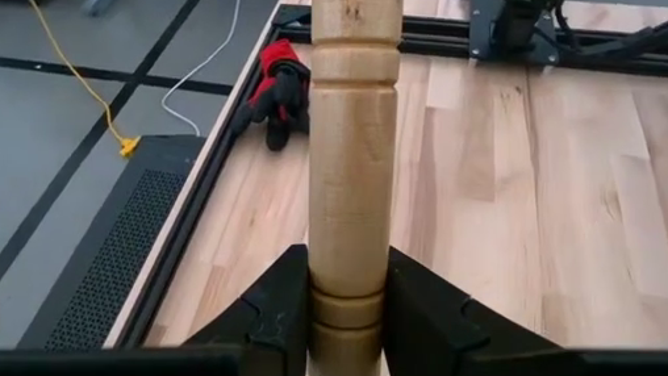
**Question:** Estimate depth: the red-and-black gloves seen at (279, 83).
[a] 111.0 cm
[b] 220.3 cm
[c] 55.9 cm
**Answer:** c

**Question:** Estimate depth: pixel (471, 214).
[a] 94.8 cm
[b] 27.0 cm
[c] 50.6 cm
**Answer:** c

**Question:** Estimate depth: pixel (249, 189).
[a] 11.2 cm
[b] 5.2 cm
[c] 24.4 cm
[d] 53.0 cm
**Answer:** d

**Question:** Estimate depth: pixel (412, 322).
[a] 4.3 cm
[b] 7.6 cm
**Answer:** b

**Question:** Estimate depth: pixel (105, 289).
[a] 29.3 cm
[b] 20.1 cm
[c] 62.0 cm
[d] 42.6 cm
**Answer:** c

